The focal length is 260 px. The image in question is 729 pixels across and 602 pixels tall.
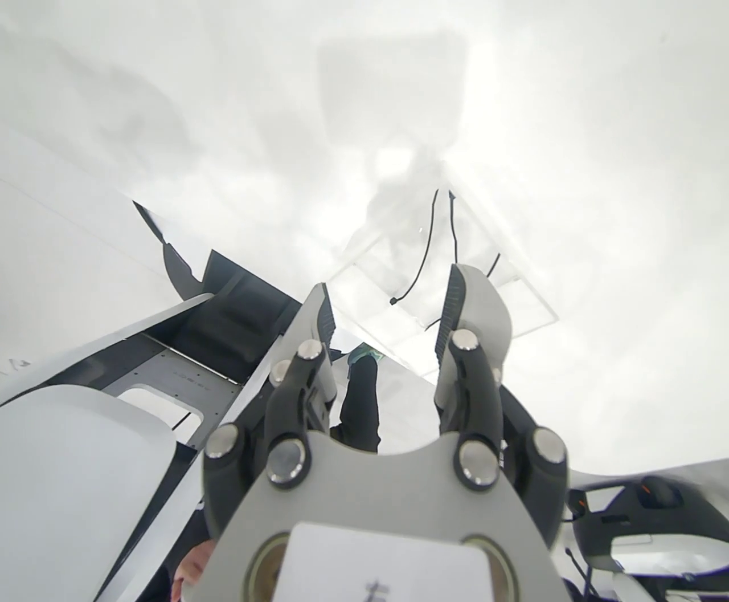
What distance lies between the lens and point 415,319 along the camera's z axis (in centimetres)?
19.6

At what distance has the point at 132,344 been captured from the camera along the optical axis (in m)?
0.44

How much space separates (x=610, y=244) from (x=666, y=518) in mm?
2065

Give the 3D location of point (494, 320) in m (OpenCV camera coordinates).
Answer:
(0.036, 0.013, 0.085)

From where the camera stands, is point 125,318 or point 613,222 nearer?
point 613,222

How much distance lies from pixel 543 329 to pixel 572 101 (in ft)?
0.44

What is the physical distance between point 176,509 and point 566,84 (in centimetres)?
46.3

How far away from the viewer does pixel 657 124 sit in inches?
4.27

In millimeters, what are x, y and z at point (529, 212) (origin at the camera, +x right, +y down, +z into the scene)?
(78, -38, 138)

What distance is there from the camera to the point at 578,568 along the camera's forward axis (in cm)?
218.0

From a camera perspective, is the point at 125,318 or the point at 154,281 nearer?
the point at 154,281

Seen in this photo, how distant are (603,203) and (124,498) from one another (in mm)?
416

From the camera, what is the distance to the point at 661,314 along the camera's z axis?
0.512 feet

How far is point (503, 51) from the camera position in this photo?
0.10m

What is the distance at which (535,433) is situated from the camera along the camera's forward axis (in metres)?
0.07

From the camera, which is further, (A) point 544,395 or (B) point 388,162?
(A) point 544,395

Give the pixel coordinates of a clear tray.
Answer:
[524, 307]

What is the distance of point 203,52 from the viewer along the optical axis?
12.6 centimetres

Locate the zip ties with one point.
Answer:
(426,252)
